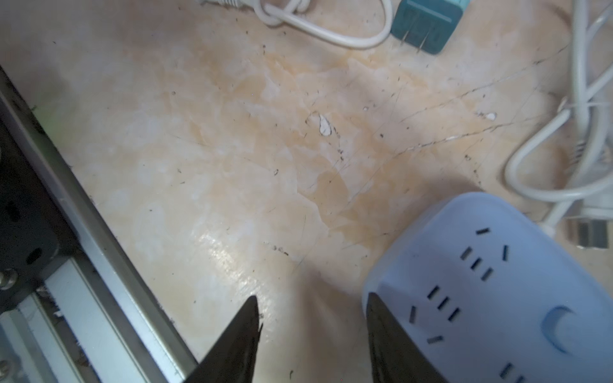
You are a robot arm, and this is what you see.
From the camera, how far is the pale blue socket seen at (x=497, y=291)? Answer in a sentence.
The camera is 10 cm from the pale blue socket seen at (x=497, y=291).
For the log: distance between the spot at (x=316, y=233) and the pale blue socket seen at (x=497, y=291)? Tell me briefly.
Just about 9 cm.
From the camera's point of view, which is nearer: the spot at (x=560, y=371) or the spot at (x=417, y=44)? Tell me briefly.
The spot at (x=560, y=371), it seems.
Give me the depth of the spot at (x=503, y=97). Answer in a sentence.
It's 16 cm away.
